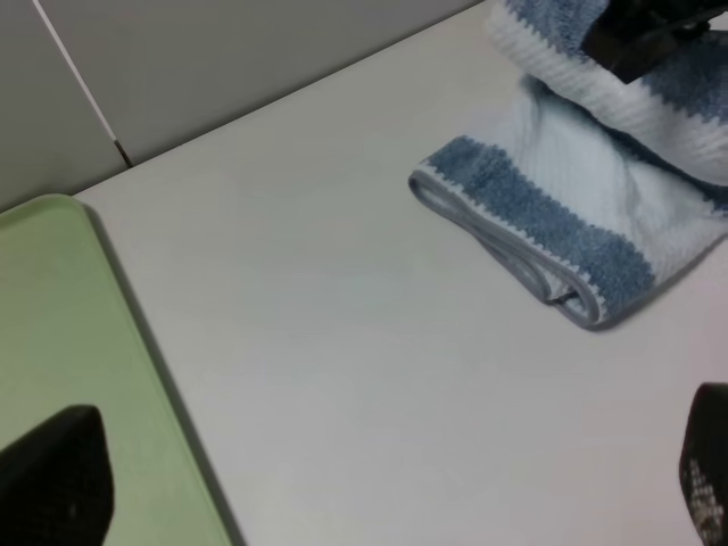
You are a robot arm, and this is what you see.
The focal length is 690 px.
Input: To push the towel at (569, 216) off the farther of the photo's left and right edges, which side of it do I poke, right or left? Return JSON.
Output: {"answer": "right"}
Input: In a horizontally flipped, selfie-style version of this photo, is the pale-green tray at (57, 331) on the right or left? Return JSON.
Output: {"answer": "right"}
Input: Which half of a non-mirrored copy of this photo contains the part of the pale-green tray at (57, 331), right or left? Return JSON.
Output: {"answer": "left"}
